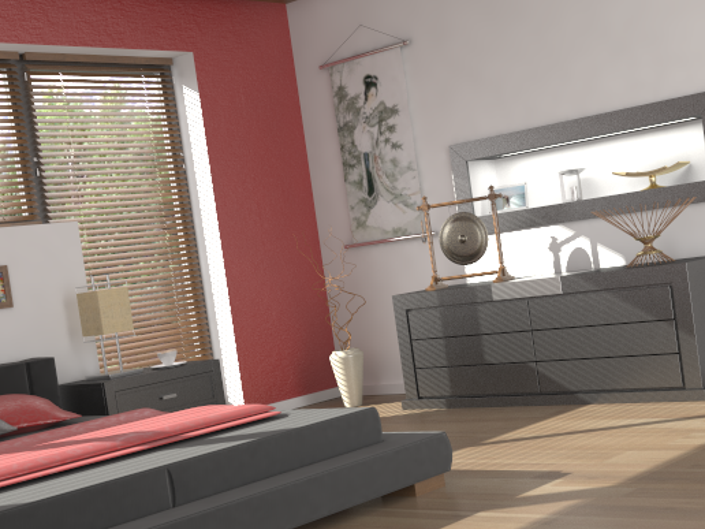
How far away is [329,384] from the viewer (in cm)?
740

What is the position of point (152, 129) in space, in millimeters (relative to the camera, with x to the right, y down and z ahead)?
(-1129, -762, 6910)

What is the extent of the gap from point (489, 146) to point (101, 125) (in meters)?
2.09

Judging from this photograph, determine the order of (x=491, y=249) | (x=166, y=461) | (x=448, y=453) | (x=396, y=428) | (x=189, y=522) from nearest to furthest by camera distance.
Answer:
1. (x=189, y=522)
2. (x=166, y=461)
3. (x=448, y=453)
4. (x=396, y=428)
5. (x=491, y=249)

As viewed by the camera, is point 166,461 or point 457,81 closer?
point 166,461

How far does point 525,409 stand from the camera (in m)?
5.74

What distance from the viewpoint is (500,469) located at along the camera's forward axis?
430 cm

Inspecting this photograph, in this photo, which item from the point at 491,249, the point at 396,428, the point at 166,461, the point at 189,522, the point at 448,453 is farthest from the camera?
the point at 491,249

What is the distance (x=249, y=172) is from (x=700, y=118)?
8.50 feet

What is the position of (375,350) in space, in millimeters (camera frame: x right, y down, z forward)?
(136, 517, 7246)

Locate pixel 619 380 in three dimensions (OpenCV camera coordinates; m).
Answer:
(1.22, 0.53, 5.50)

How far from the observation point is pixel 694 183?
574cm

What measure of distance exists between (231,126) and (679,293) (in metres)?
2.91

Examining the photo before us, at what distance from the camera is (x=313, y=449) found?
3.88m

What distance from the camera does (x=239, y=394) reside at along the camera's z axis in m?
6.89

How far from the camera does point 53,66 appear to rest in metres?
6.41

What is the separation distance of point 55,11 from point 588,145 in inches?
112

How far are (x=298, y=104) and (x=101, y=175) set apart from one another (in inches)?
55.6

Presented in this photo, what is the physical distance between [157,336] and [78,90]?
1.39 metres

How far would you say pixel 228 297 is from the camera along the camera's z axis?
688 centimetres

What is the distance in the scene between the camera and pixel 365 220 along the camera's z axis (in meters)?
7.17

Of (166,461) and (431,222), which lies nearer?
(166,461)
